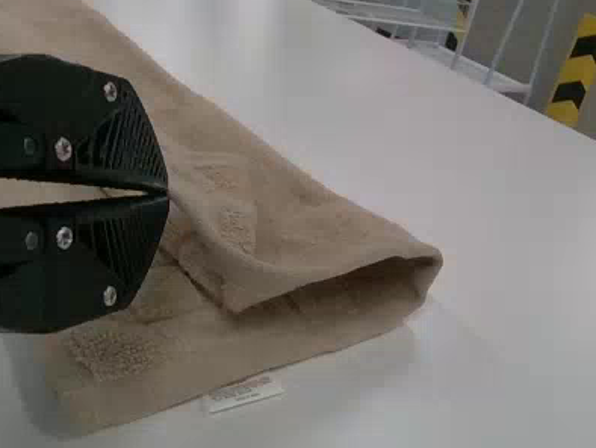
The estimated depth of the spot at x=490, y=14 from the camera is 96 inches.
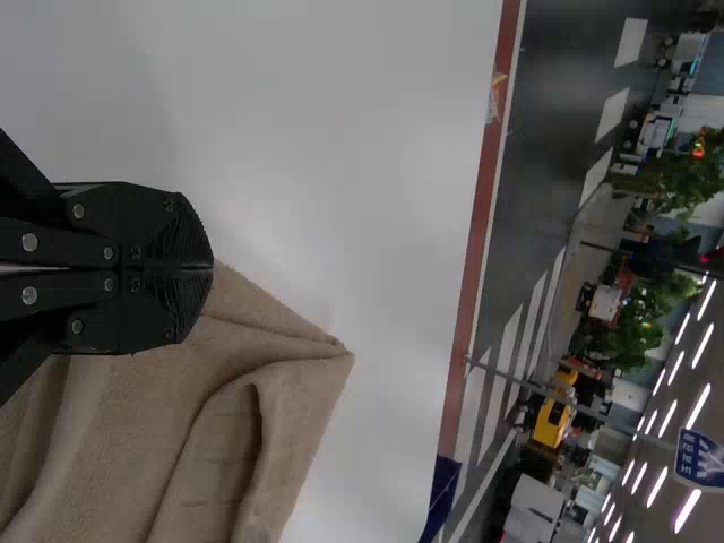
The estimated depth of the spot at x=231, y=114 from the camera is 10 inches.
